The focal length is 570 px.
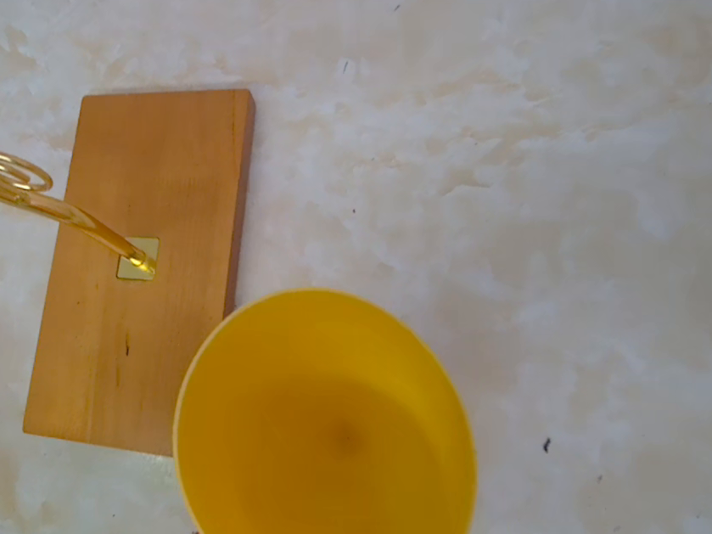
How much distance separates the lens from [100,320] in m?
0.32

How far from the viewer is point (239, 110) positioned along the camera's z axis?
1.138ft

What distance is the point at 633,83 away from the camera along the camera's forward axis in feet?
1.17

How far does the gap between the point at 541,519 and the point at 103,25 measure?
1.335 ft

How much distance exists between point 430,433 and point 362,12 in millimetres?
288

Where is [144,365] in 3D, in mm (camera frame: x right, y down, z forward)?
(-124, 54, 312)

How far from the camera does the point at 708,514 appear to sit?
303 mm

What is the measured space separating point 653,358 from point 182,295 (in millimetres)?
245

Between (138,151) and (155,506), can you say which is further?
(138,151)

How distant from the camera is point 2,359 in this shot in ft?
1.11

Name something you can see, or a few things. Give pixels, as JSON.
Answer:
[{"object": "yellow glass", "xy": [324, 446]}]

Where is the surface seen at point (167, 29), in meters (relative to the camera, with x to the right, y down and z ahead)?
(-0.137, -0.161, 0.392)

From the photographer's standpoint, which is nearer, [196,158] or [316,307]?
[316,307]

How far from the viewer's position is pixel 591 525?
0.30m

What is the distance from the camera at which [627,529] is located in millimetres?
303

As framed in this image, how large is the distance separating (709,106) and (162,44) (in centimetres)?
32.9

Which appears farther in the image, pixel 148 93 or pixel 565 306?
pixel 148 93

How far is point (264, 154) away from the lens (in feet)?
1.19
